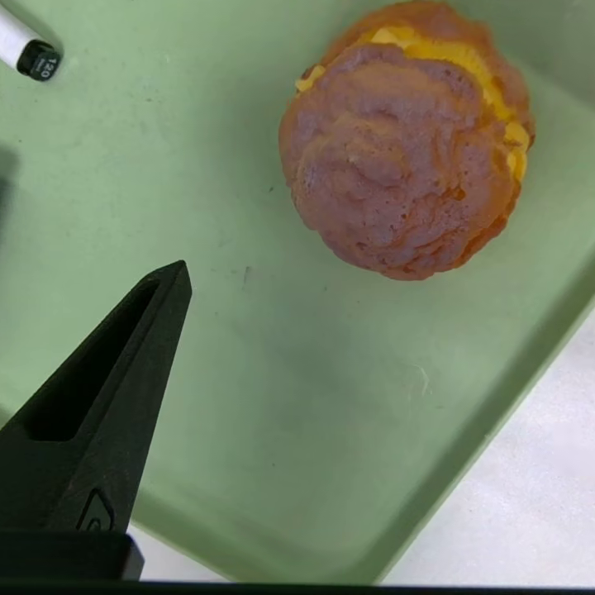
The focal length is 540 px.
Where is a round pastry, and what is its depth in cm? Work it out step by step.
Location: (406, 126)
Endpoints: (312, 228), (505, 60)
Apparent span = √((505 - 312)² + (228 - 60)²) = 256 px
Physical span ≈ 6.6 cm
Depth = focal length · physical span / apparent span = 540 · 6.6 / 256 = 13.9 cm
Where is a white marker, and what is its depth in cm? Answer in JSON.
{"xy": [13, 48], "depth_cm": 17.2}
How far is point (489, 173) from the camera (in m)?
0.134
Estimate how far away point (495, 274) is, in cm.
18.9
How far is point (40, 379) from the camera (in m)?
0.216
